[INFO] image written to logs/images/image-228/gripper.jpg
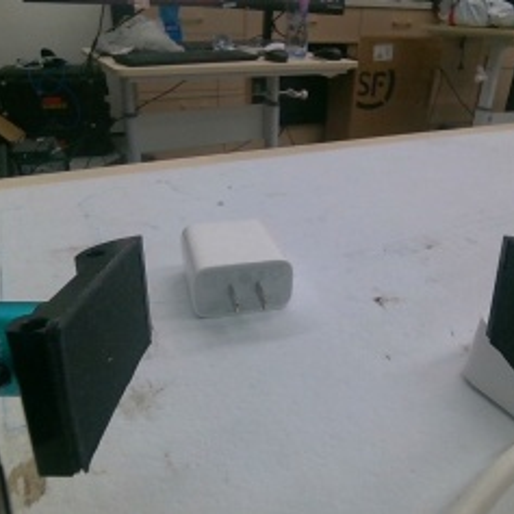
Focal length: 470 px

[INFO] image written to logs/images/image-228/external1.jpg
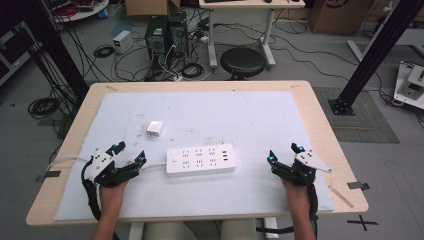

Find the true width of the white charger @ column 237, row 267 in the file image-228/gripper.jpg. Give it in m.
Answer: 0.045 meters
